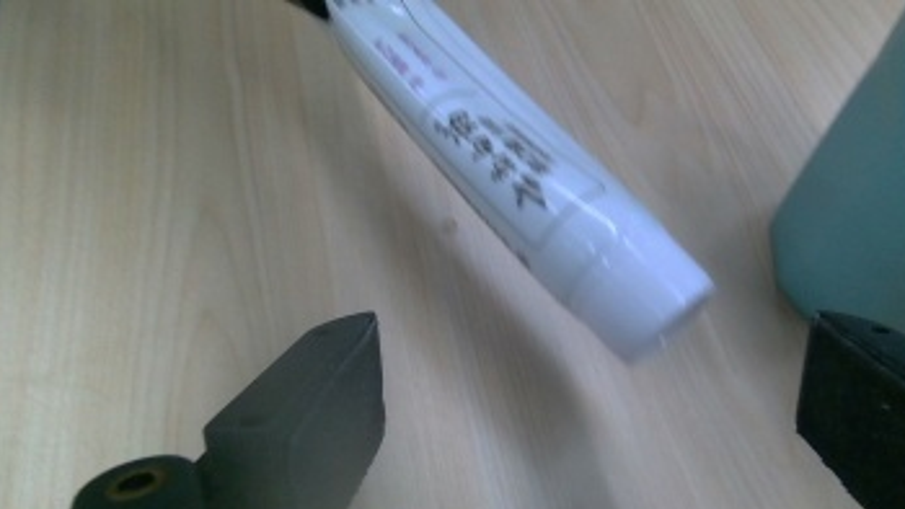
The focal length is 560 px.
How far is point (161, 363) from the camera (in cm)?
16.6
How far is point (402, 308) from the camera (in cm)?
18.6
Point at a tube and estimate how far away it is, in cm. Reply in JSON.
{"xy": [562, 213], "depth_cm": 11.9}
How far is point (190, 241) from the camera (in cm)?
18.5
